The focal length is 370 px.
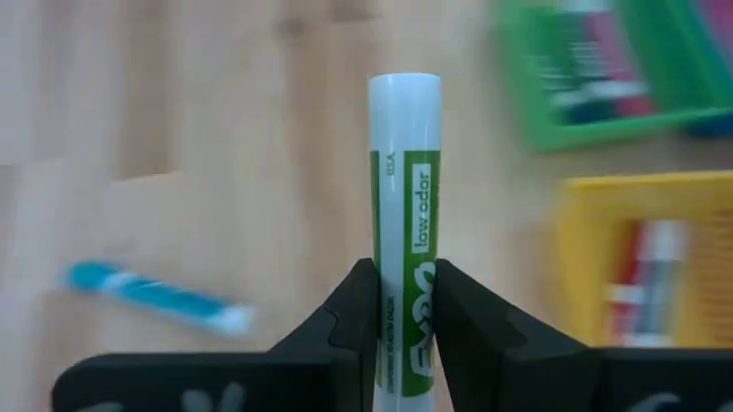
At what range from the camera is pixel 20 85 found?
0.29m

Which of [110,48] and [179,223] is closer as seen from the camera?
[179,223]

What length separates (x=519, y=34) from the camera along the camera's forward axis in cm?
28.6

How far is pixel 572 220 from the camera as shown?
0.779 ft

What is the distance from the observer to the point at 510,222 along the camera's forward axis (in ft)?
0.83

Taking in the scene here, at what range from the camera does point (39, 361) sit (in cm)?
22.6

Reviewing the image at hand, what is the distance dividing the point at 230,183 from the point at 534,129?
8.47 inches

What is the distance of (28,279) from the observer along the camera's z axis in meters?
0.24

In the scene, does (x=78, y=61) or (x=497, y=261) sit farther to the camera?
(x=78, y=61)

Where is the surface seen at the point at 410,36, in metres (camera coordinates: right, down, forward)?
(0.035, -0.141, 0.303)

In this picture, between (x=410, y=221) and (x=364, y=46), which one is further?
(x=364, y=46)

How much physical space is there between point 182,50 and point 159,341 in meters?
0.22

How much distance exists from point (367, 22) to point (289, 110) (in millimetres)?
103

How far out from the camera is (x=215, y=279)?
241 millimetres

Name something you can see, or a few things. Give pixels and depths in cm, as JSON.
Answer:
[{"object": "white-barrelled green marker", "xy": [403, 230], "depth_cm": 8.5}]

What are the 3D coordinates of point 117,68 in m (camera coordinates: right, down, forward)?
(-0.200, -0.112, 0.294)

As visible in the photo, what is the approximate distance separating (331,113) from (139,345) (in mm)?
200

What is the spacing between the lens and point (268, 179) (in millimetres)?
264
